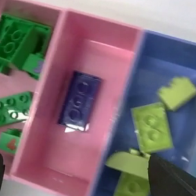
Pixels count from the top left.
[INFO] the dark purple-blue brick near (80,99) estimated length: 63 millimetres
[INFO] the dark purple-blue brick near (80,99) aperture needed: 32 millimetres
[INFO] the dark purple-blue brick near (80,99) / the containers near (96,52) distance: 58 millimetres
